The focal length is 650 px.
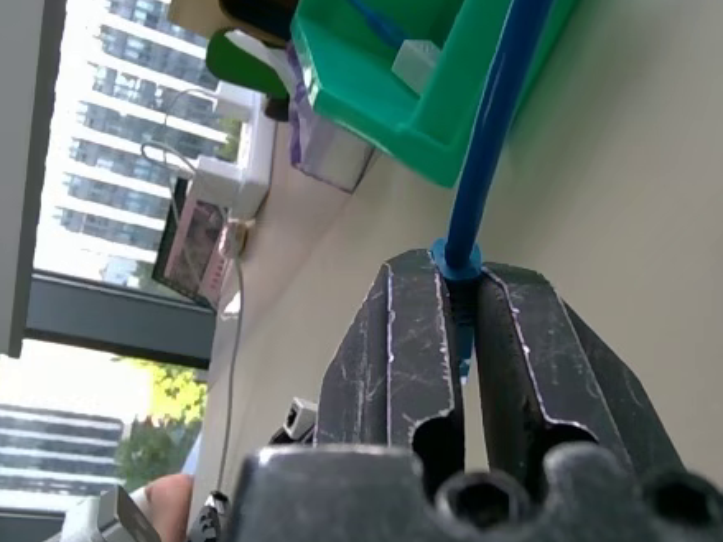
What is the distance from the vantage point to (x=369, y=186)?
0.42 meters

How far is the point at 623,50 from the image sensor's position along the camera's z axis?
21.1 cm

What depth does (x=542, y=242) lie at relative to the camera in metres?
0.23

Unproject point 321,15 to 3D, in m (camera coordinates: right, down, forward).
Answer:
(-0.022, -0.141, 0.358)

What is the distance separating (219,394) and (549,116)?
0.60m

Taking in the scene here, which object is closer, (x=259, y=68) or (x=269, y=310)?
(x=259, y=68)

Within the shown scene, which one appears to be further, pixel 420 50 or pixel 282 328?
pixel 282 328

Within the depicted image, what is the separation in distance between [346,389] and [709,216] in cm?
13.3

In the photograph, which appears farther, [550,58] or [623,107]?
[550,58]

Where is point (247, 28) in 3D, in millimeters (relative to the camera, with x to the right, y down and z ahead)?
(-89, -189, 511)

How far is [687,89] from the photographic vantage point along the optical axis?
0.584 feet

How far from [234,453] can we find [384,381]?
2.022 feet

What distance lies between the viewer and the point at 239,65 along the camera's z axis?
52.5 cm

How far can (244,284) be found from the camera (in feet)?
2.49

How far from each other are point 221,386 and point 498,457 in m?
0.72

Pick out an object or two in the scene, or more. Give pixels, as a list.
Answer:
- blue cable (509, 83)

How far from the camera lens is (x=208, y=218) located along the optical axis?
81.8 cm

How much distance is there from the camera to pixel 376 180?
1.361 ft
